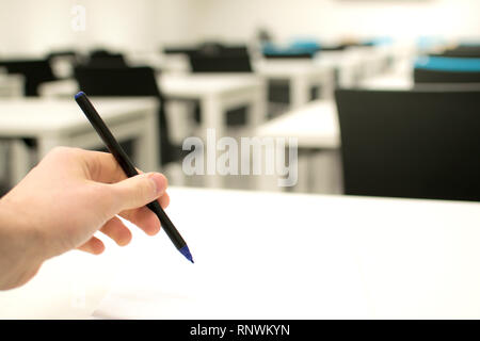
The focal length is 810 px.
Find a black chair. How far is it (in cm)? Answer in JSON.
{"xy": [128, 88], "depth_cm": 399.7}
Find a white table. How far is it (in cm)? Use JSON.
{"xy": [202, 92], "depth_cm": 428.9}
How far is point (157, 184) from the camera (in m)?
2.051
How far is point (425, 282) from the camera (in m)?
2.078
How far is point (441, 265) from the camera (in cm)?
211.8
